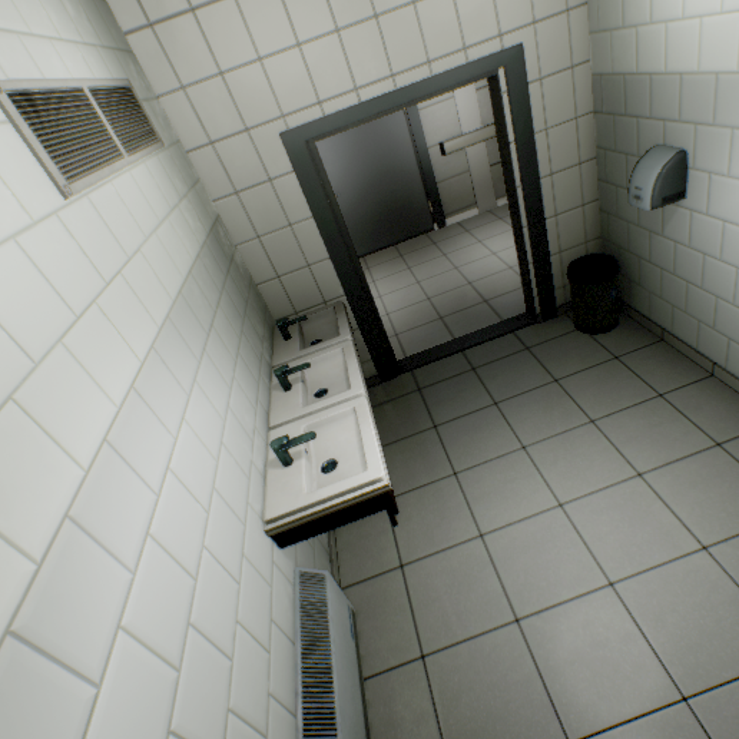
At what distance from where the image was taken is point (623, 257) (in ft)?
11.6

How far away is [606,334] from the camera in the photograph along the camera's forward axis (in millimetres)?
3690

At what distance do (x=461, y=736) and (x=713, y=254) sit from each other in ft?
9.42

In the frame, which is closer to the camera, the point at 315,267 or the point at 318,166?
the point at 318,166

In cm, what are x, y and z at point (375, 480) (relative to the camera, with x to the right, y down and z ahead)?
(3, 48, 201)

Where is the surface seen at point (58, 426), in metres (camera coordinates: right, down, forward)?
(-0.72, 0.13, 1.12)

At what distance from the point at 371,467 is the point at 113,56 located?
2.43 m

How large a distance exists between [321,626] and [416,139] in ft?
19.3

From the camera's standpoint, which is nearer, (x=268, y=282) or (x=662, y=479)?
(x=662, y=479)

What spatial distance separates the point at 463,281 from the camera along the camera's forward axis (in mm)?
5222

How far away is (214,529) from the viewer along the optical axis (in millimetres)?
1644

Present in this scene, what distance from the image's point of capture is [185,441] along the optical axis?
167 centimetres

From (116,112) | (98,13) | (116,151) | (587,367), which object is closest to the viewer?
(116,151)

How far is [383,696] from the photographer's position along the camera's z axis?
2.26 meters

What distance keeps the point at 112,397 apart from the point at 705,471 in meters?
2.93

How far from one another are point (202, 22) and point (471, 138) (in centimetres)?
436

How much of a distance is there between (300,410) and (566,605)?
1680mm

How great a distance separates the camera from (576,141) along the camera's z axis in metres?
3.29

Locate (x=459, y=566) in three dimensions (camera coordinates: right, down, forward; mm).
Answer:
(514, 1104, 2614)

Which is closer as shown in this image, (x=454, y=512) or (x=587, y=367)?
(x=454, y=512)

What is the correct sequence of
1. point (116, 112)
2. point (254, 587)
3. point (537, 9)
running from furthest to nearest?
point (537, 9) → point (116, 112) → point (254, 587)

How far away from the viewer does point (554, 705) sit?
1.99 m

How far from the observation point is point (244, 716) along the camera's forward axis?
1.43 metres
